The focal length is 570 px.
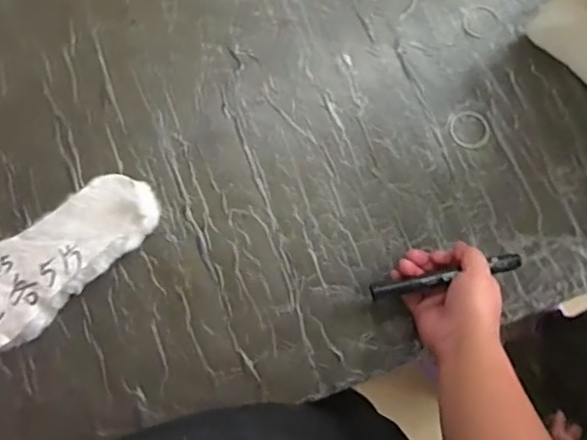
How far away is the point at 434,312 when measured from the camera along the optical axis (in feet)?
1.831

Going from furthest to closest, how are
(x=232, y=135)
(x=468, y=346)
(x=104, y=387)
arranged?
1. (x=232, y=135)
2. (x=104, y=387)
3. (x=468, y=346)

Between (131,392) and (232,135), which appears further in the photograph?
(232,135)

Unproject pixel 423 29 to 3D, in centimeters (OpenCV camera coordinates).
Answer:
(14.7, -21.7, 65.6)

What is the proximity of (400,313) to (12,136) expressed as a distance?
0.448m

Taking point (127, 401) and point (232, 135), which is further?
point (232, 135)

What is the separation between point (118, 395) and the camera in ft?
1.823

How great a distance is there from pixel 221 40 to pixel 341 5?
0.145 meters

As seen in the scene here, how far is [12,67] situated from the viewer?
0.599m

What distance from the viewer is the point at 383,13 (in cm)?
65.4

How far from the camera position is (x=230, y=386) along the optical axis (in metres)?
0.566

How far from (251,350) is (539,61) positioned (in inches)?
17.85

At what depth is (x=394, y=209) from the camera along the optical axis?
0.621m

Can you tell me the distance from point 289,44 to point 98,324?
365 millimetres

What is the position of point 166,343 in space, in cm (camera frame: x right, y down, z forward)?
(-12.9, 12.4, 57.2)

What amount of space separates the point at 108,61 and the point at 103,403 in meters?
0.362

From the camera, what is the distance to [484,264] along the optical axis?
55.1 centimetres

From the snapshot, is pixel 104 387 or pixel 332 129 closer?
pixel 104 387

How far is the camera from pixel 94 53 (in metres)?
0.613

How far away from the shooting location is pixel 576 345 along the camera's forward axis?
100.7cm

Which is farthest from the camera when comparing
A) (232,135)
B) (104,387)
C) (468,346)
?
(232,135)

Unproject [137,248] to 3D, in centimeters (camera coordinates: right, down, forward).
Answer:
(-16.0, 2.9, 57.4)

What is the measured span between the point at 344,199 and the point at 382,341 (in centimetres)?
15.1
